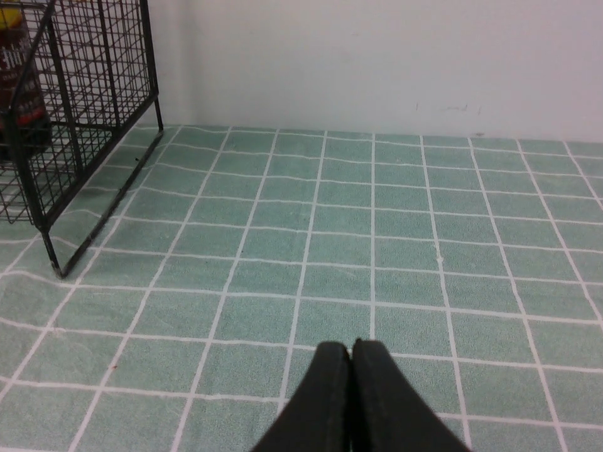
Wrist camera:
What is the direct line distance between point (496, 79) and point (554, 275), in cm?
23.3 cm
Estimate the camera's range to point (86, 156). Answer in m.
0.480 m
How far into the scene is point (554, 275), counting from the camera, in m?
0.402 m
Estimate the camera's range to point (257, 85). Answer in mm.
581 mm
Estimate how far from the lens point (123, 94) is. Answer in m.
0.545 m
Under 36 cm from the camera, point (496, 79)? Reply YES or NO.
NO
